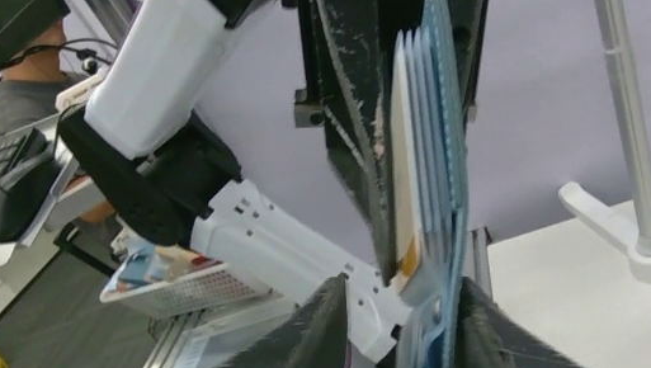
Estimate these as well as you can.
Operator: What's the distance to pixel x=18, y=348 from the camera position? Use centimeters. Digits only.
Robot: 343.8
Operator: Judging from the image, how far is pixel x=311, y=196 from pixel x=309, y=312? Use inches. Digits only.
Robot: 26.7
